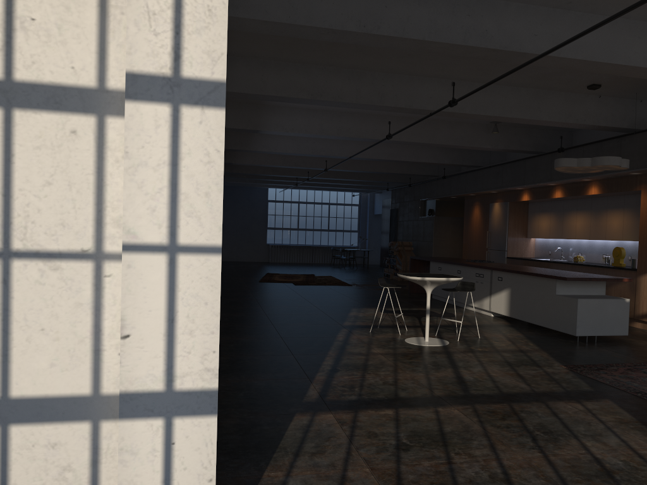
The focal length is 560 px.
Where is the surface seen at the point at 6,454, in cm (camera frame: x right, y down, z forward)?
(-144, 85, 237)

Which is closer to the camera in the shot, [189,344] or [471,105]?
[189,344]

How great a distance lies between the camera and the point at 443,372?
6.16 meters

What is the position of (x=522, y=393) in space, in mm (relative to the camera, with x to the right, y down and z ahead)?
(1699, 1350, 5431)

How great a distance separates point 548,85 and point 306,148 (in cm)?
669

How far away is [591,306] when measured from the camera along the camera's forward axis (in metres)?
8.24

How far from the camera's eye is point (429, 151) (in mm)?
14903

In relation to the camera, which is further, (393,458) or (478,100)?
(478,100)

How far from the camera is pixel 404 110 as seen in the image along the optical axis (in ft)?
29.0

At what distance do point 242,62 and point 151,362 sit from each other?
21.4ft

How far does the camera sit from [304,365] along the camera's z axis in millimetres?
6294

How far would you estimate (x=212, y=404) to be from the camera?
95.9 inches

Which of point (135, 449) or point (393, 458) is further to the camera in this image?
point (393, 458)

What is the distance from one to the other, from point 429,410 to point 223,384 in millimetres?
1991

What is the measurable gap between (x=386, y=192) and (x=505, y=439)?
22126mm

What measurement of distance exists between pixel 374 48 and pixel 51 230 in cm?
594

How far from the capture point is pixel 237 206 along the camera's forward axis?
26.6 meters

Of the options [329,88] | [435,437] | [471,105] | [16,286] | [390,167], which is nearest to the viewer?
[16,286]

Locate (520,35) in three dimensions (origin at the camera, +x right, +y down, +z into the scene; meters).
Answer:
(1.81, -2.31, 5.87)

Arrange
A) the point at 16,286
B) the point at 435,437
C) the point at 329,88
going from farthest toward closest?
1. the point at 329,88
2. the point at 435,437
3. the point at 16,286

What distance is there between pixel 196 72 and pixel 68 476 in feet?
6.00

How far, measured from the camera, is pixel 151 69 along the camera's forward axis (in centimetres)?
232

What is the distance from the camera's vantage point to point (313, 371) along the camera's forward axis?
6023 millimetres
